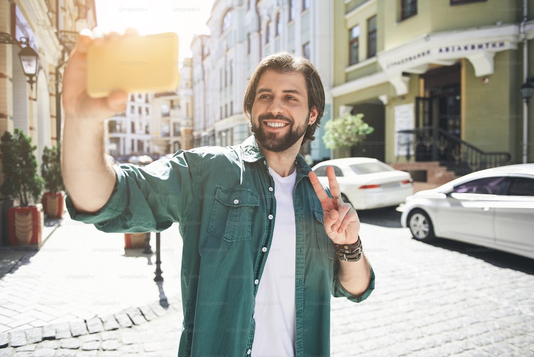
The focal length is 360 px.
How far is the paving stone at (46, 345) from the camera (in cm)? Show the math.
Edges: (36, 346), (58, 346)
Real size ≈ 21.9 cm
Size in the image = 58 - 36 = 22 px
Distance = focal length · real size / size in the image = 360 · 21.9 / 22 = 358.4 cm
